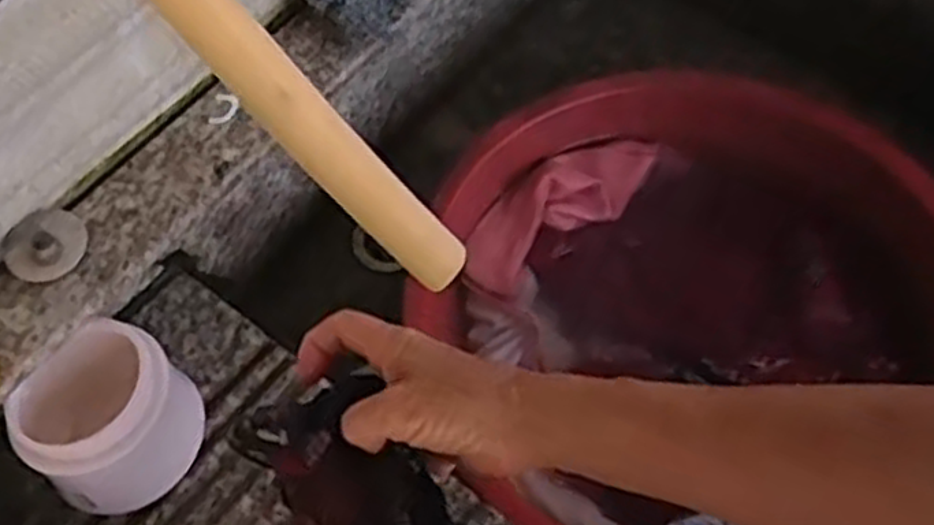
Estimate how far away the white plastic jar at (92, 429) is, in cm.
57.2
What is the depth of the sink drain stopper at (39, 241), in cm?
55.5
